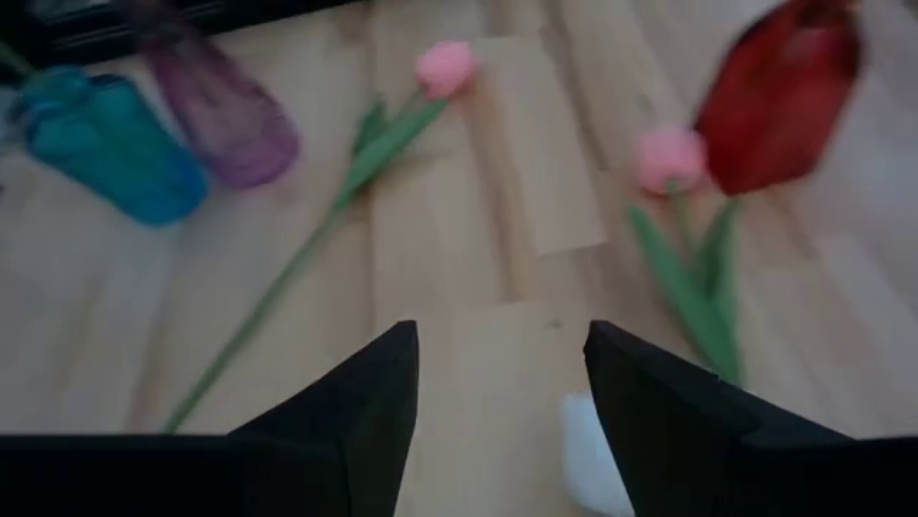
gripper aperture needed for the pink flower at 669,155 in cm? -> 3.6 centimeters
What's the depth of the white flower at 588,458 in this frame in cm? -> 20.0 centimeters
